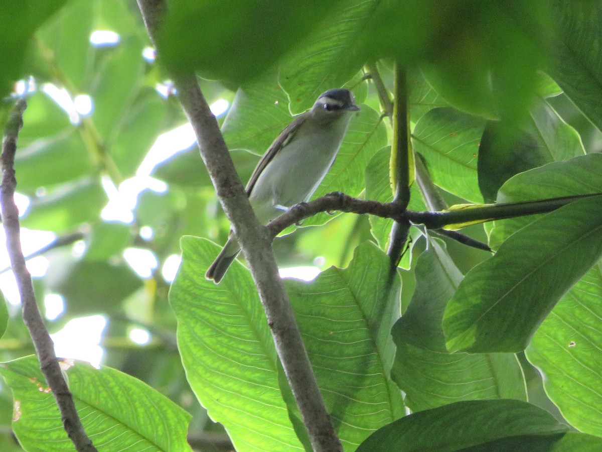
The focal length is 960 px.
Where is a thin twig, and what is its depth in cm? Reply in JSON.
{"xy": [401, 166], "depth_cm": 55.0}
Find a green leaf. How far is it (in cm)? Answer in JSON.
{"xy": [352, 341], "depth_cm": 55.1}
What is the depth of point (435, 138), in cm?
64.8
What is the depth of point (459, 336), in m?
0.52
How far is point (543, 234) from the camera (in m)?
0.51
